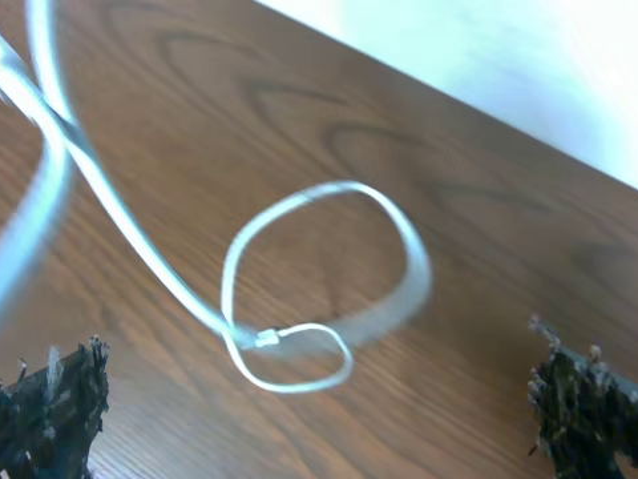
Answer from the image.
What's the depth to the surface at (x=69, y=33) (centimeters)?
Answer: 43.8 cm
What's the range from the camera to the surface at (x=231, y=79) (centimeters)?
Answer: 42.2 cm
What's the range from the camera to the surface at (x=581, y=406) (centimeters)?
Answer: 7.7 cm
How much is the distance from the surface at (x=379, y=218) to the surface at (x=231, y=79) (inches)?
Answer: 8.0 in
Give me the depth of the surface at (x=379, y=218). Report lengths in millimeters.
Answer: 368 mm
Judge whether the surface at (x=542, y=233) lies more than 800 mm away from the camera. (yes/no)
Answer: no
